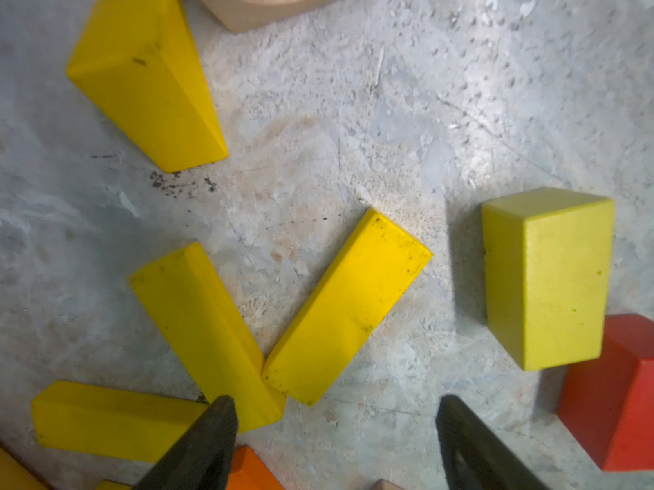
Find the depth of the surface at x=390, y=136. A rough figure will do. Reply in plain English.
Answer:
It's 111 mm away.
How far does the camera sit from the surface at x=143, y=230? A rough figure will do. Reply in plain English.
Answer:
The surface at x=143, y=230 sits about 129 mm away.
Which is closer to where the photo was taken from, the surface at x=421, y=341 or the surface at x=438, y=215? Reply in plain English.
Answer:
Going with the surface at x=438, y=215.
